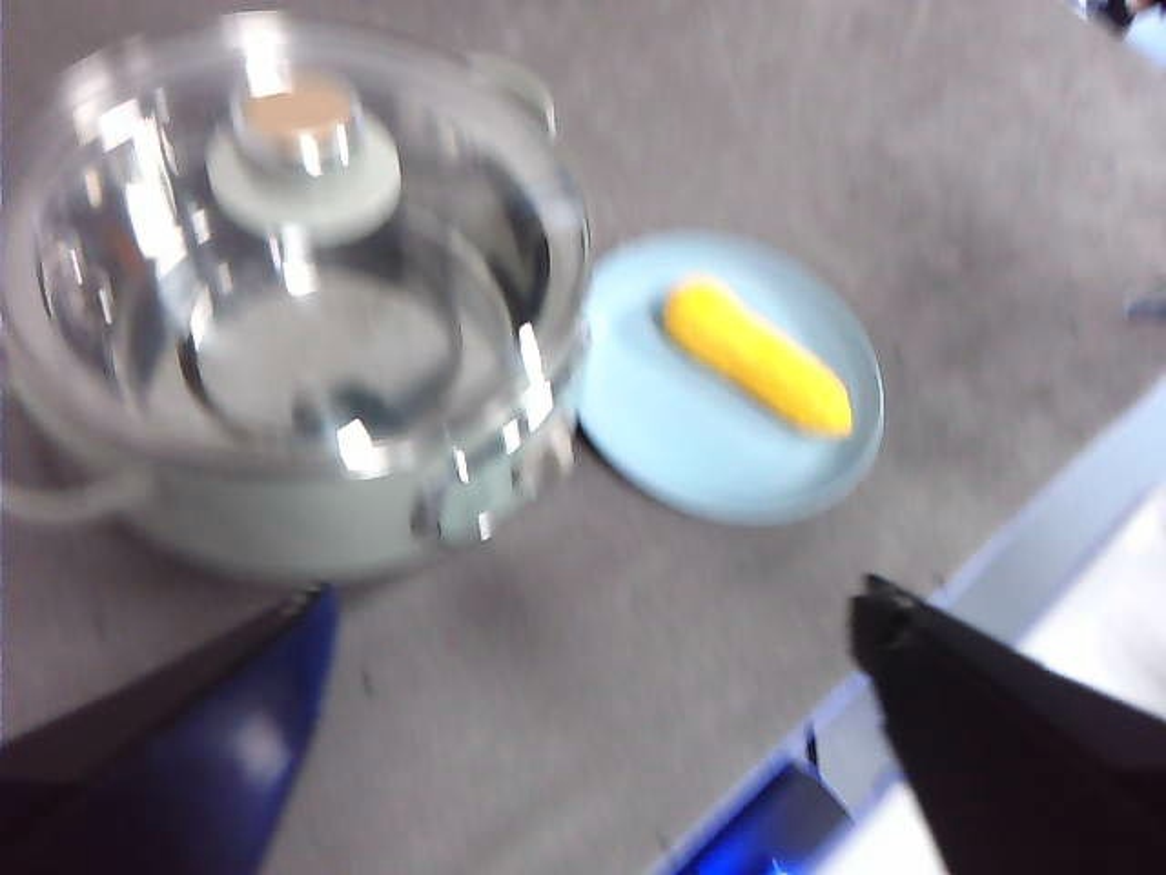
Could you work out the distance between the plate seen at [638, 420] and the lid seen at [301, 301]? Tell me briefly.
Roughly 0.196 metres.
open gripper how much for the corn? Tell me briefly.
Probably around 0.042 metres.
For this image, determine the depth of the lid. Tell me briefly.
Estimated at 0.447 metres.
